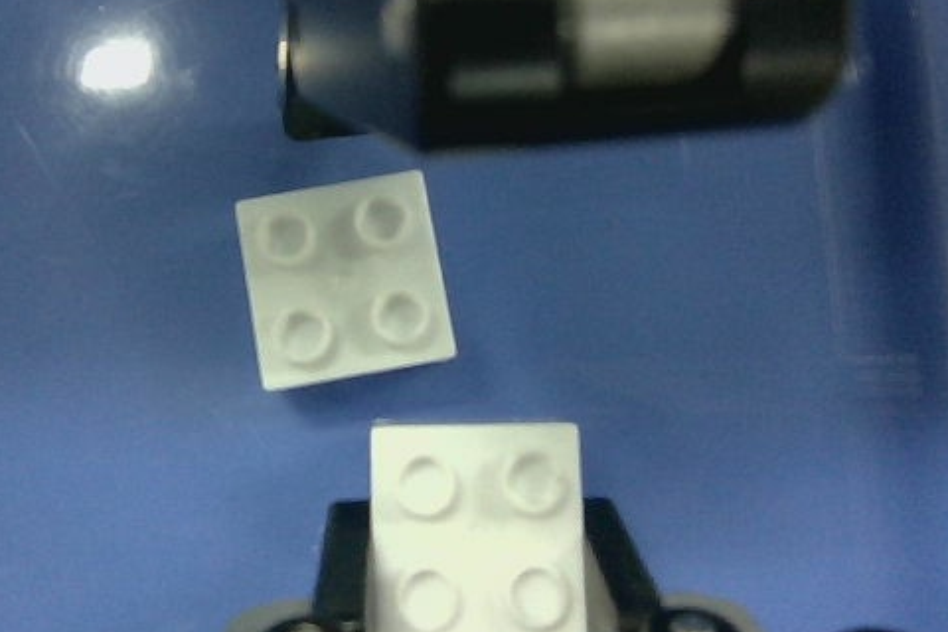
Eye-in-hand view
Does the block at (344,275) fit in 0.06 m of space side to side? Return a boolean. true
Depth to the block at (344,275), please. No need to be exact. 15 cm
